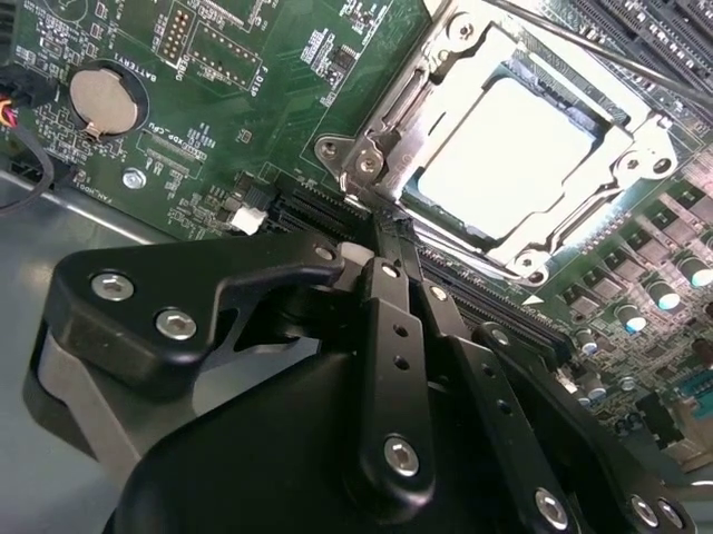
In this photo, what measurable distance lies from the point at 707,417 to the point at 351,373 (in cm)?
20.5

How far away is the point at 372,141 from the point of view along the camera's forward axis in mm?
137

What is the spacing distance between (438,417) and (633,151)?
10.8cm

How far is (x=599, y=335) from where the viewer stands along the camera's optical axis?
189 mm

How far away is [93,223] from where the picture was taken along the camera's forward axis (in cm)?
15.5

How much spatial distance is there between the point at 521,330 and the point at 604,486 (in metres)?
0.111

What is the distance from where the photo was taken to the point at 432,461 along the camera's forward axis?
0.065 metres

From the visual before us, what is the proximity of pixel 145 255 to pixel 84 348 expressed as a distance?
21 millimetres

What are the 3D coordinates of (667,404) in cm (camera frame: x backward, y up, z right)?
(-20.9, -6.7, 15.0)

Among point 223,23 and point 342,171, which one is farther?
point 342,171

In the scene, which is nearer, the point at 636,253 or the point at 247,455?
the point at 247,455

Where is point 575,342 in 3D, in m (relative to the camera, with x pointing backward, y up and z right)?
(-0.191, -0.034, 0.096)

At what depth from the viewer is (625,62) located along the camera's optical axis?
125 mm

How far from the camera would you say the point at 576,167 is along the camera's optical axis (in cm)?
13.8

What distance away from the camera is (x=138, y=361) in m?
0.065

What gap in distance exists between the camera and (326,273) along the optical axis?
0.106m

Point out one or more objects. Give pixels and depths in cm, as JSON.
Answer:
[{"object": "green motherboard", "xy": [279, 89], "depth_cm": 13.5}, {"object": "cpu cover", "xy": [624, 155], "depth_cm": 13.6}, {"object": "coin battery", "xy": [105, 98], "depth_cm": 13.2}, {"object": "thin lever rod", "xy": [602, 53], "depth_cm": 12.4}, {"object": "lever hook", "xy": [352, 188], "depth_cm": 14.8}]

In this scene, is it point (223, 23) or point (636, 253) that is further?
point (636, 253)
